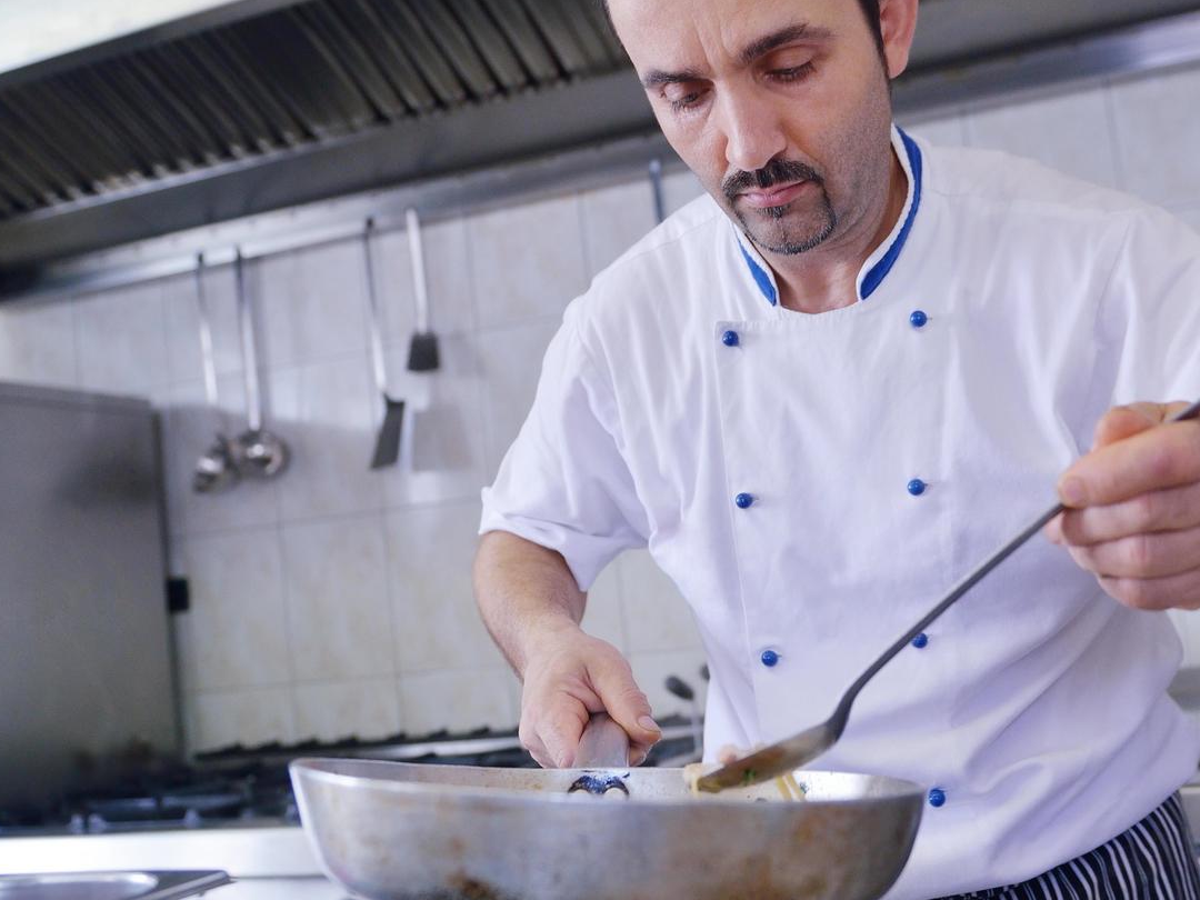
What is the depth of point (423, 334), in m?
3.066
